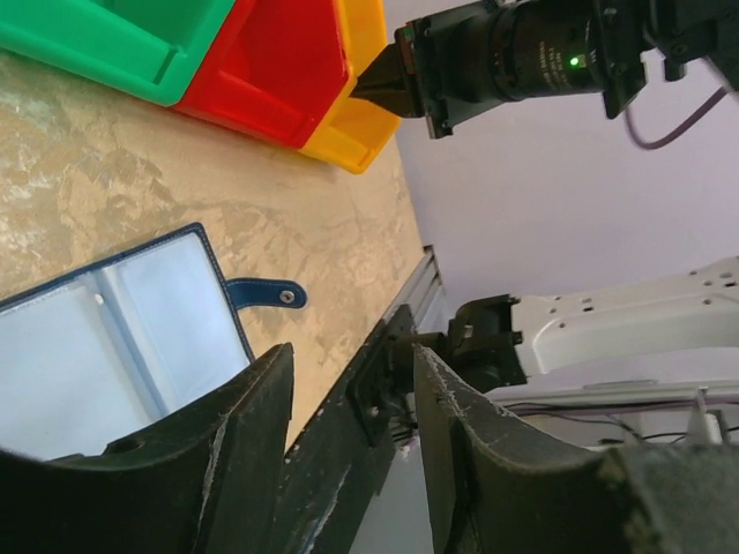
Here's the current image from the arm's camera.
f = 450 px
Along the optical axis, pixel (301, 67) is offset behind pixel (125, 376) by twelve centimetres.
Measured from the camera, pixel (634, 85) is twenty-five centimetres away.
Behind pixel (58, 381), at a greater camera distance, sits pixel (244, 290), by eleven centimetres.
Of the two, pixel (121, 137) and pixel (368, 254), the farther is pixel (368, 254).
